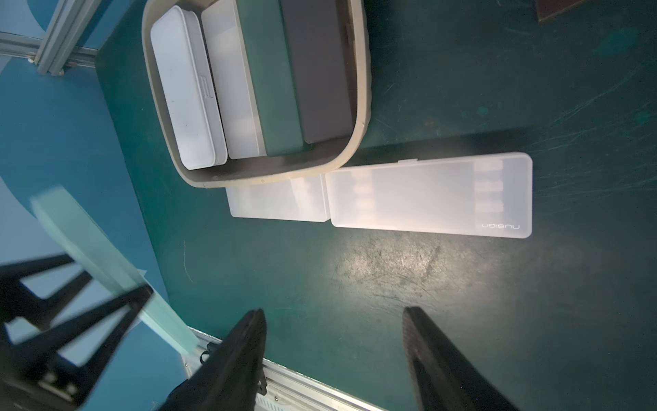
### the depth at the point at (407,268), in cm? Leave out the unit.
27.7

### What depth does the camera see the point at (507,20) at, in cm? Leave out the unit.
18.7

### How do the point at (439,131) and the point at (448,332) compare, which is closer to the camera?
point at (439,131)

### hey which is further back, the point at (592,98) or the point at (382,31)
point at (382,31)

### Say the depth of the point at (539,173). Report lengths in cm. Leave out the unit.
19.8

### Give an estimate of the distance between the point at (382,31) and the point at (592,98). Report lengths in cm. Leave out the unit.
17.9

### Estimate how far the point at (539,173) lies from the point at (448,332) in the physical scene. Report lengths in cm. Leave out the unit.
18.4

